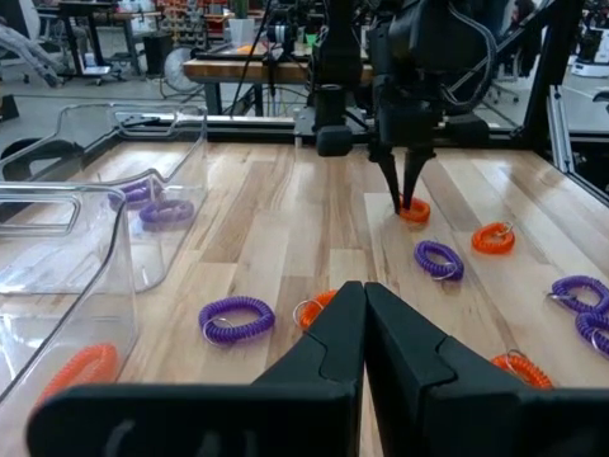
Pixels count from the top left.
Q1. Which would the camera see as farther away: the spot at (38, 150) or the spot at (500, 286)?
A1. spot at (38, 150)

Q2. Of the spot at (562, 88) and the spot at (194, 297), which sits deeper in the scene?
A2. spot at (562, 88)

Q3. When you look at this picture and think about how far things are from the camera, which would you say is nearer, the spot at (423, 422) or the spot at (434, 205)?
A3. spot at (423, 422)

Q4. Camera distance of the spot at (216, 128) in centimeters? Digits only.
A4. 72.3

